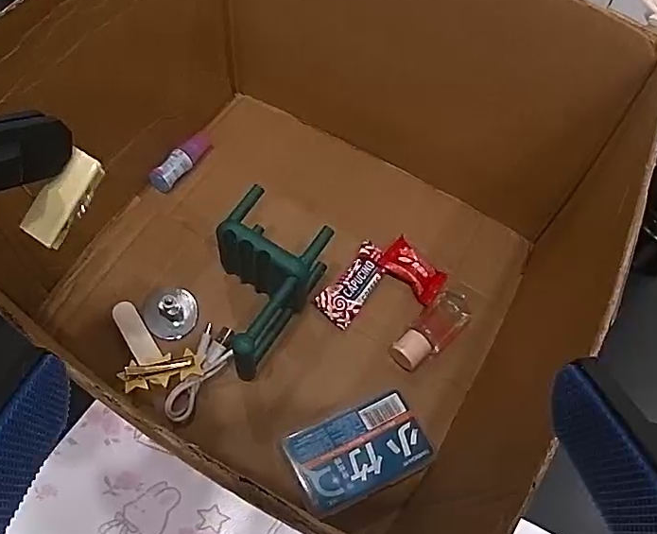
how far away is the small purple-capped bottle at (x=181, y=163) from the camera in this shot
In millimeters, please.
421 mm
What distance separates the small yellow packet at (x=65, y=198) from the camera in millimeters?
166 mm
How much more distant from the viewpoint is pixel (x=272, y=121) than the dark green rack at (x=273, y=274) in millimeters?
110 mm
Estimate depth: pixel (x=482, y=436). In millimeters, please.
270 mm
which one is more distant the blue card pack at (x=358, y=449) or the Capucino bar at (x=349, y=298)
The Capucino bar
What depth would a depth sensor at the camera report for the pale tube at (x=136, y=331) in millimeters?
367 mm
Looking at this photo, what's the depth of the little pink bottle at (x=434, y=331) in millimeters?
388 mm
